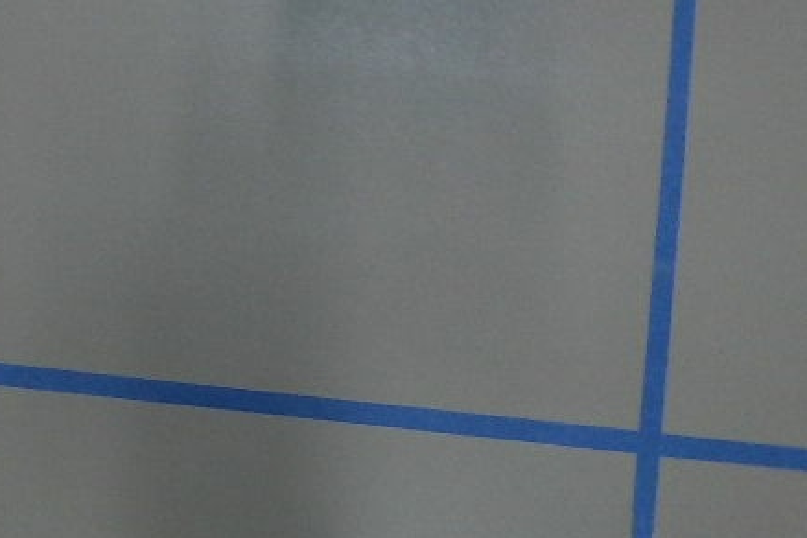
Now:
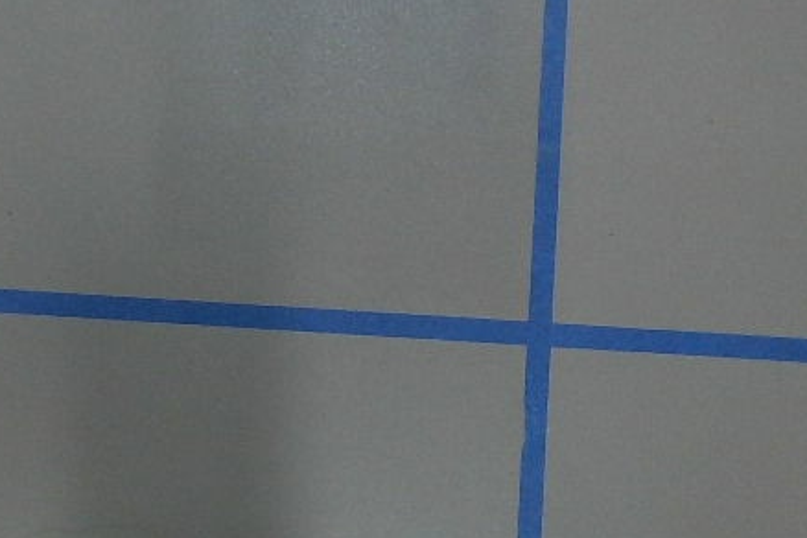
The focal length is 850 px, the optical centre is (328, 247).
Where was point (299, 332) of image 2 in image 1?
[422, 429]
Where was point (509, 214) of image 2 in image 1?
[624, 328]
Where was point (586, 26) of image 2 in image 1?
[703, 154]
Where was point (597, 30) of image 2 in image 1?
[713, 158]
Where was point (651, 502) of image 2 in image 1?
out of view
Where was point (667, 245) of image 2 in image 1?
[773, 365]
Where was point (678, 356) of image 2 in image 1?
[780, 471]
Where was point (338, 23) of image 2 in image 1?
[469, 139]
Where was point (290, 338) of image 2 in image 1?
[413, 434]
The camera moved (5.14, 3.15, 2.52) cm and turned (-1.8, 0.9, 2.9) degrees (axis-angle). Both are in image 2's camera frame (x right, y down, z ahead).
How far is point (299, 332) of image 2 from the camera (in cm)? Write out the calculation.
Match in image 1: (422, 429)
Lens distortion: small
With the camera's turn undone = (422, 429) rotated by (1.8, -0.9, -2.9) degrees = (416, 396)
Shift in x = 416 - 299 = 117 px
Pixels from centre = 416 - 328 = 88 px
Depth = (focal length * move right - pixels from centre * move ahead) / shift = (850 * 5.14 - 88 * 2.52) / 117 = (4369 - 221.76) / 117 = 4147.24 / 117 = 35.4 cm
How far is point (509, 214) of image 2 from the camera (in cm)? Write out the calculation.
Match in image 1: (624, 328)
Lens distortion: small
With the camera's turn undone = (624, 328) rotated by (1.8, -0.9, -2.9) degrees = (611, 286)
Shift in x = 611 - 509 = 102 px
Pixels from centre = 611 - 328 = 283 px
Depth = (focal length * move right - pixels from centre * move ahead) / shift = (850 * 5.14 - 283 * 2.52) / 102 = (4369 - 713.16) / 102 = 3655.84 / 102 = 35.8 cm
